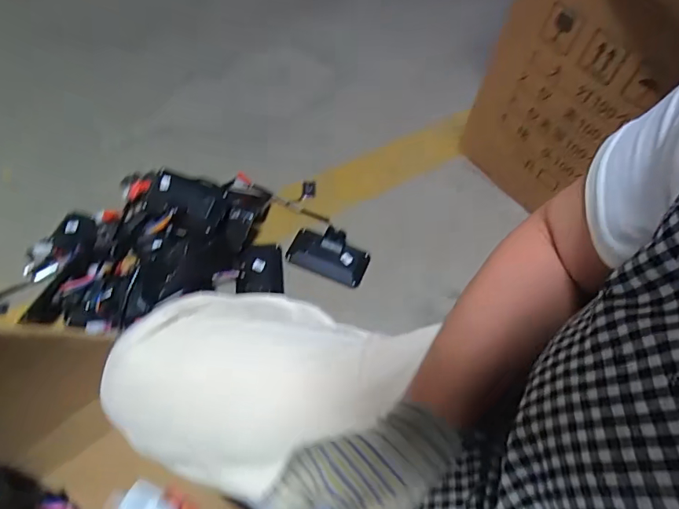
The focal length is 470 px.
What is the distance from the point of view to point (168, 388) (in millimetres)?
382

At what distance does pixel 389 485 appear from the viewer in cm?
26.0

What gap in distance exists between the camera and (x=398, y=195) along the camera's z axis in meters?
1.026

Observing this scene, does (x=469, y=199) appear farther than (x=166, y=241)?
Yes

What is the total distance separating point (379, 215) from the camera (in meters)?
0.999

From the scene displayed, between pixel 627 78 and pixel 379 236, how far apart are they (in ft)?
1.655

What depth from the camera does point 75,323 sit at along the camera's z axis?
860 millimetres

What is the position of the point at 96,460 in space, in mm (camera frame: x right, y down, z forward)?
(-334, 283, 633)

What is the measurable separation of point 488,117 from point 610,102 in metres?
0.264

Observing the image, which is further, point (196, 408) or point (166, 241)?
point (166, 241)

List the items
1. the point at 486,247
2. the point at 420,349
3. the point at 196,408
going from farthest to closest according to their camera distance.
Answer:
the point at 486,247, the point at 420,349, the point at 196,408

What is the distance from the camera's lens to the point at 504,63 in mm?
915

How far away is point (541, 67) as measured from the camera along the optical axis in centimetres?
88.0

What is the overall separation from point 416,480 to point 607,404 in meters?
0.115

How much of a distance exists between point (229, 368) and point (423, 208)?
716 mm

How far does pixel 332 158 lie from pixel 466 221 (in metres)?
0.517

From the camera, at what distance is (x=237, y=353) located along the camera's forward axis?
399mm

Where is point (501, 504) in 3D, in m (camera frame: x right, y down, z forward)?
(0.082, 0.127, 0.239)

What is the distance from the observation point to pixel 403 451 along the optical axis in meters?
0.277

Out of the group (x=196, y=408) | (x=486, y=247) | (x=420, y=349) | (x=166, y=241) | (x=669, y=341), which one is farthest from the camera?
(x=486, y=247)

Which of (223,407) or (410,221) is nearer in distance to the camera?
(223,407)

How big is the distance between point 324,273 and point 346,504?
0.710 metres

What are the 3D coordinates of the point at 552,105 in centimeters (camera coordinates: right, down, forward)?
(40.6, -28.5, 90.0)
